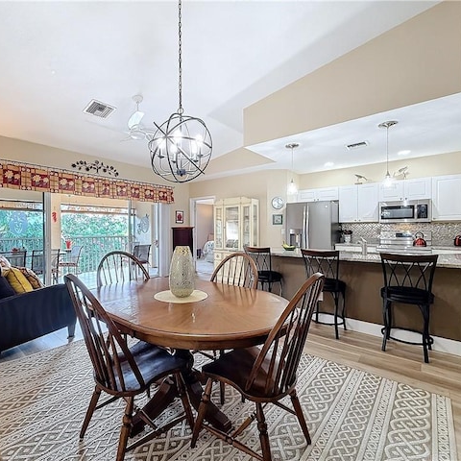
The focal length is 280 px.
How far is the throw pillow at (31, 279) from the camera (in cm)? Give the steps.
Endpoints: (14, 267), (44, 287)
Physical size ≈ 37.5 cm
Size in pixels = √((44 - 14)² + (287 - 267)²) = 36 px
Distance = focal length × physical size / size in pixels = 280 × 37.5 / 36 = 291.7 cm
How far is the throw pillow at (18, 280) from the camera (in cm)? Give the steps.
Endpoints: (8, 267), (26, 292)
Physical size ≈ 30.5 cm
Size in pixels = √((26 - 8)² + (292 - 267)²) = 31 px
Distance = focal length × physical size / size in pixels = 280 × 30.5 / 31 = 275.5 cm
